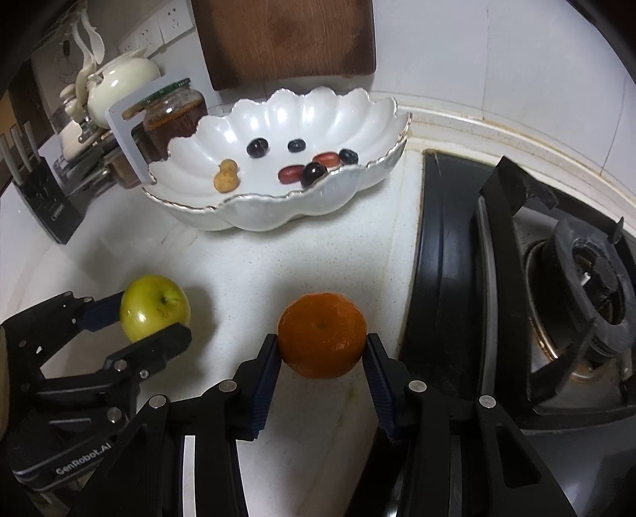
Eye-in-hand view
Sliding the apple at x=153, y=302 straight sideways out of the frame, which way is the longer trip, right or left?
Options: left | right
right

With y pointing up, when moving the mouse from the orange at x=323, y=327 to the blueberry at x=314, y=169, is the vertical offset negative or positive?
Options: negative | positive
positive

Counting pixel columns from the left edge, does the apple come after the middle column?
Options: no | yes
no

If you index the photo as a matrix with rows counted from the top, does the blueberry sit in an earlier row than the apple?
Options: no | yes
yes

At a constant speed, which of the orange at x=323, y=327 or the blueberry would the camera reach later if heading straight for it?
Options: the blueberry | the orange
the blueberry

